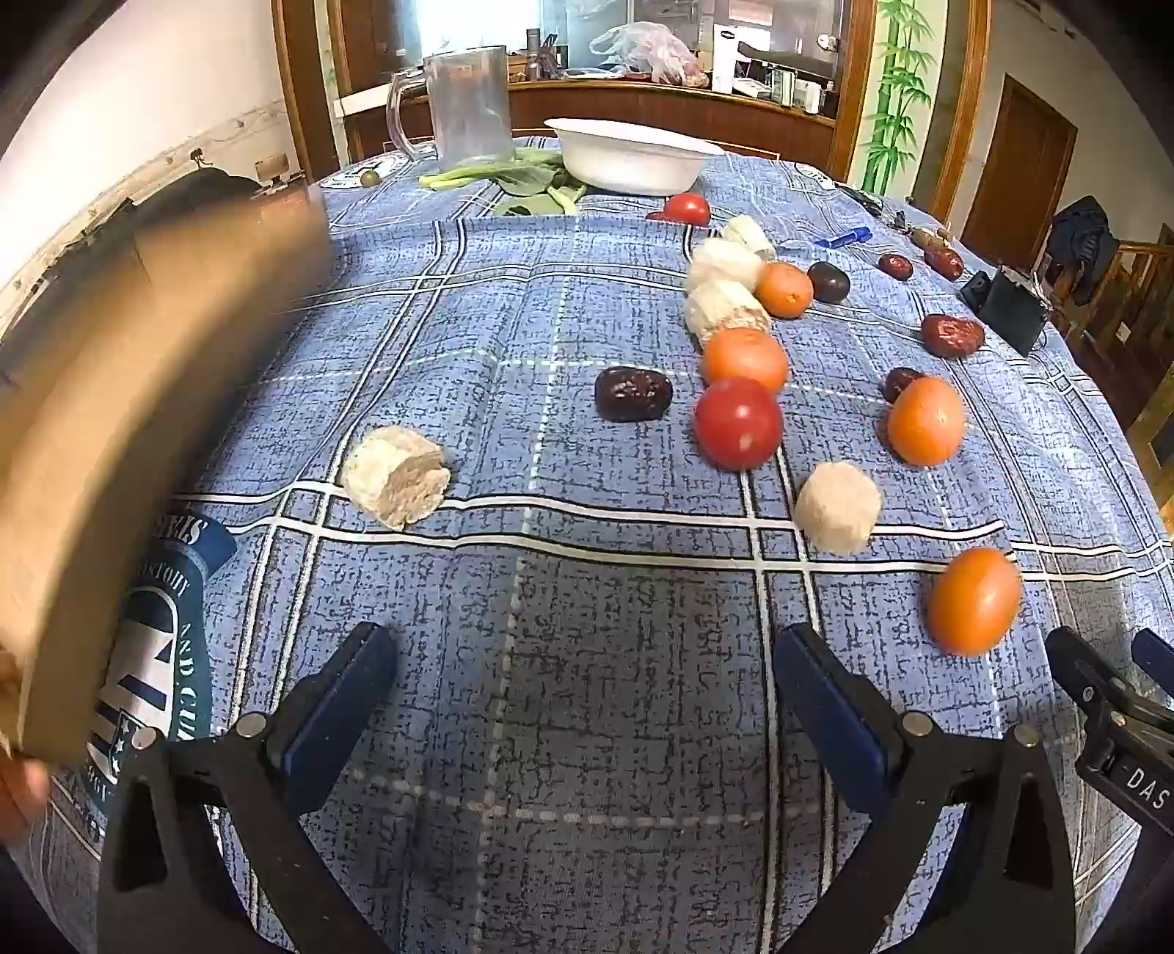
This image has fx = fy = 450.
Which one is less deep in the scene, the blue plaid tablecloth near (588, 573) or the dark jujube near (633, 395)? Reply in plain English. Between the blue plaid tablecloth near (588, 573) and the dark jujube near (633, 395), the one more in the foreground is the blue plaid tablecloth.
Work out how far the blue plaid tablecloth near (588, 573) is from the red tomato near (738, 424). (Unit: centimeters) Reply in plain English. The 3D distance between the blue plaid tablecloth near (588, 573) and the red tomato near (738, 424) comes to 6.2 centimeters.
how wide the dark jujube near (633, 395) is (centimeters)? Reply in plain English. A grasp on the dark jujube near (633, 395) requires a jaw opening of about 1.9 centimeters.
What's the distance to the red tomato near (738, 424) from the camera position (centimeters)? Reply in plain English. Along the camera's viewing axis, the red tomato near (738, 424) is 12.7 centimeters out.
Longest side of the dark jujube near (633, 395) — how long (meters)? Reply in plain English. Judging from the image, the dark jujube near (633, 395) is about 0.028 meters long.
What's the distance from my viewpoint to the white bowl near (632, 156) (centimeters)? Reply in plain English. The white bowl near (632, 156) appears at a camera distance of 26.4 centimeters.
